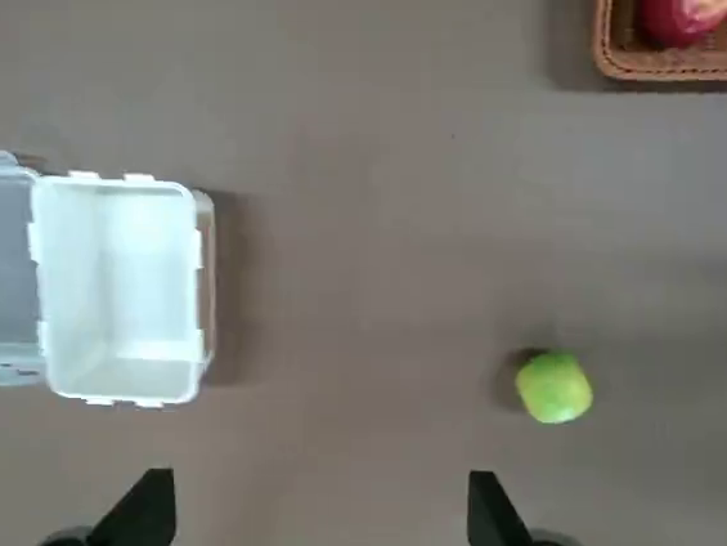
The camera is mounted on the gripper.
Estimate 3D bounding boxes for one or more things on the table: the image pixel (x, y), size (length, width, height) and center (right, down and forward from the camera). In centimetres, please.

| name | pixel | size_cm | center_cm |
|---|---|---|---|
| green apple | [553, 386] | [6.9, 6.7, 7.3] | [21.4, 12.7, 57.3] |
| white plastic container | [126, 300] | [22.4, 16.2, 10.3] | [-23.8, 1.4, 52.3] |

